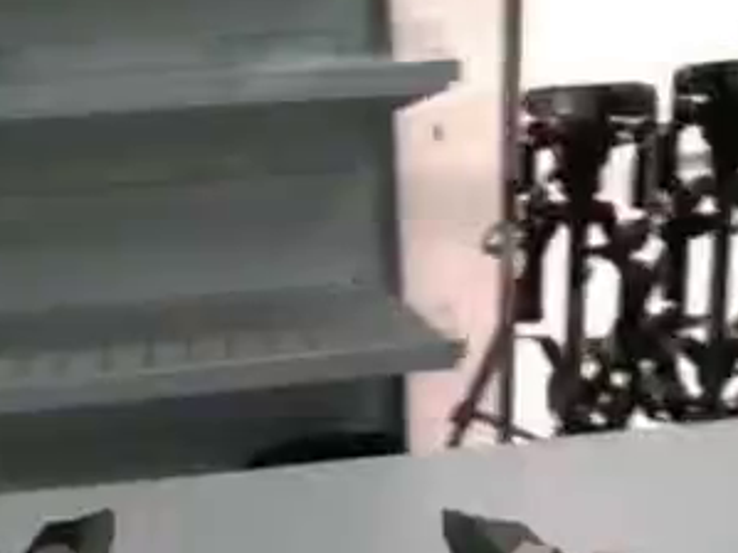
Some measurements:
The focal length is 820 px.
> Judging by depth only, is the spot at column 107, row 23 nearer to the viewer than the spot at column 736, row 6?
Yes.
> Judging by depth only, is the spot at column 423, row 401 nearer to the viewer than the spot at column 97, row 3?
No.
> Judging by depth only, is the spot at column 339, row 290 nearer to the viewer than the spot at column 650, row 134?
No.
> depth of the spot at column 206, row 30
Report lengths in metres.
1.34 m.
